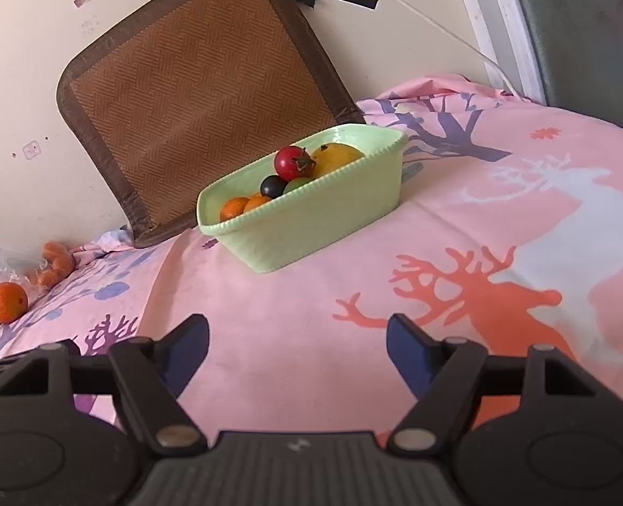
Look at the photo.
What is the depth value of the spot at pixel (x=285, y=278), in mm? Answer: Close to 285 mm.
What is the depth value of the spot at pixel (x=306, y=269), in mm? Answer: Close to 283 mm.
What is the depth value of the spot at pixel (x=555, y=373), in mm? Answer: Close to 78 mm.
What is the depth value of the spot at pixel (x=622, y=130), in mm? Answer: Close to 261 mm.
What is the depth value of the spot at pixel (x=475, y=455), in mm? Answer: Close to 53 mm.
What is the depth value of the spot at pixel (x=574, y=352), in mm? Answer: Close to 140 mm.
